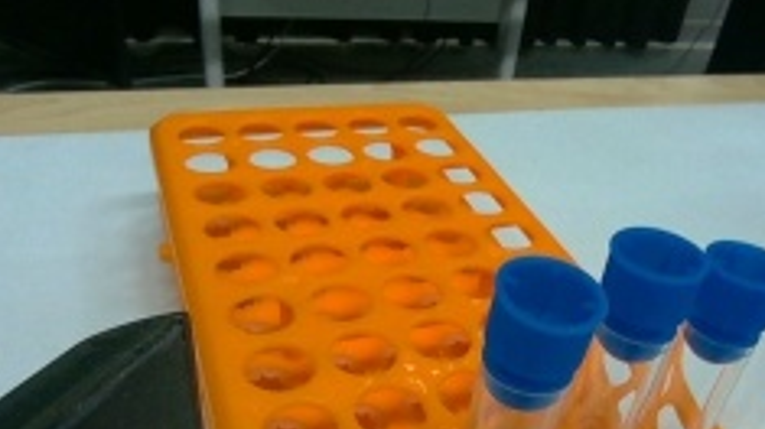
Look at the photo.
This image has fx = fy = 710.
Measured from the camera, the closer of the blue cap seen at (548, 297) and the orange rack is the blue cap.
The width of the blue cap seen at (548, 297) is 0.014 meters.
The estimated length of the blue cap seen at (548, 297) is 0.022 meters.
